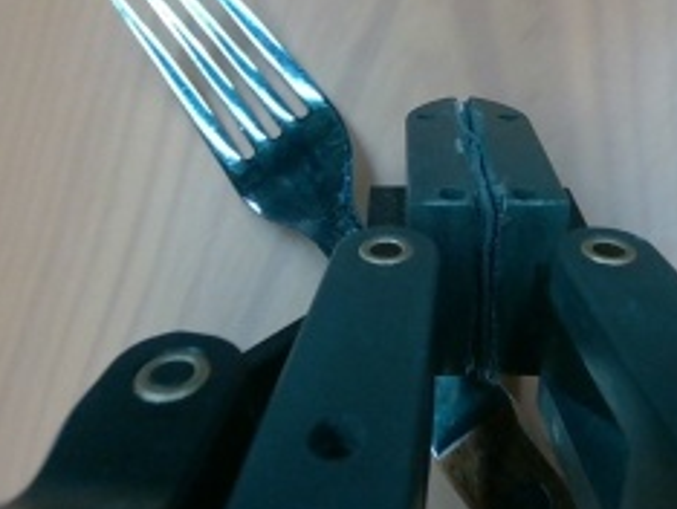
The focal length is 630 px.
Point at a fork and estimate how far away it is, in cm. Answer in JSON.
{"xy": [290, 177], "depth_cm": 11.8}
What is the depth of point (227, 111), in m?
0.13
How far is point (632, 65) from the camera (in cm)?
11.3
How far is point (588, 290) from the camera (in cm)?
6.9
